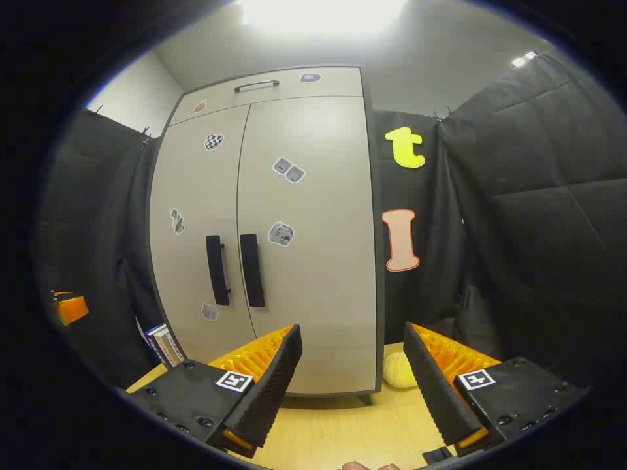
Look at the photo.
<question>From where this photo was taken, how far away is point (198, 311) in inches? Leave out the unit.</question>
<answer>15.1</answer>
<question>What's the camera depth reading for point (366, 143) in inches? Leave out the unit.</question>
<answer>14.0</answer>
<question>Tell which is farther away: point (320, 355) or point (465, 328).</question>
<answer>point (465, 328)</answer>
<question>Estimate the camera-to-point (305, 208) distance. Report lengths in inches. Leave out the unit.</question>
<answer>14.4</answer>
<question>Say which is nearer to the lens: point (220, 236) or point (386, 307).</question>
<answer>point (220, 236)</answer>
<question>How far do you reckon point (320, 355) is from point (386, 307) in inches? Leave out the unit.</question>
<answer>28.3</answer>
